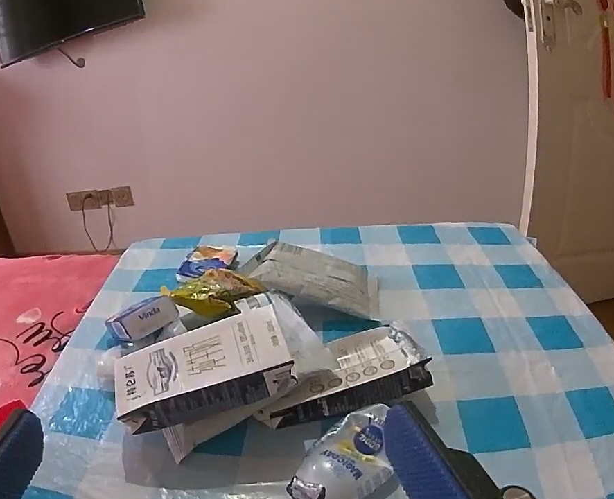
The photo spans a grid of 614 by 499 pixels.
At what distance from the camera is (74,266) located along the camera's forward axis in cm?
77.9

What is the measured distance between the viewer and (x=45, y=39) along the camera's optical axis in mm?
1300

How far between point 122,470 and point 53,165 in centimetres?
180.6

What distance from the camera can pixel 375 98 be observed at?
4.774 ft

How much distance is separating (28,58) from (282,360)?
6.111 ft

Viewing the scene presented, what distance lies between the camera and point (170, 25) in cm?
136.1

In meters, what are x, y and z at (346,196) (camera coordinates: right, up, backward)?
(0.154, 0.204, -1.633)

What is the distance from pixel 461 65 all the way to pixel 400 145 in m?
0.39

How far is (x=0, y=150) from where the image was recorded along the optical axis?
5.324 ft

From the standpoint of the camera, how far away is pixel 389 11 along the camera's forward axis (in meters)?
1.30

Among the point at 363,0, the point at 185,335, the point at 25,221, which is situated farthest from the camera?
the point at 25,221

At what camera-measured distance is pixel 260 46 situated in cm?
139.0

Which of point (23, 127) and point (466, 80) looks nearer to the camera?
point (466, 80)

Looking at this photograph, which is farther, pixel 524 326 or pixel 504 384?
pixel 524 326

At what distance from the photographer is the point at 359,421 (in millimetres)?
289

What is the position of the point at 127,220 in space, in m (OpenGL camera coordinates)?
(-0.782, 0.137, -1.755)

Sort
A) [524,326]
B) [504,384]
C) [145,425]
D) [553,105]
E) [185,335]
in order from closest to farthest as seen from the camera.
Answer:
[145,425]
[185,335]
[504,384]
[524,326]
[553,105]

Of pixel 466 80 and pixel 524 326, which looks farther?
pixel 466 80

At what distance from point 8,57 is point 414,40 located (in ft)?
5.24

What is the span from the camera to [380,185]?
1601 mm

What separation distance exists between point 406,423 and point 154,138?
65.95 inches

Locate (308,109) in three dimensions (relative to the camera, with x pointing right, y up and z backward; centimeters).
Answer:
(1.9, 50.5, -149.3)

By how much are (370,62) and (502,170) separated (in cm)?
64.0
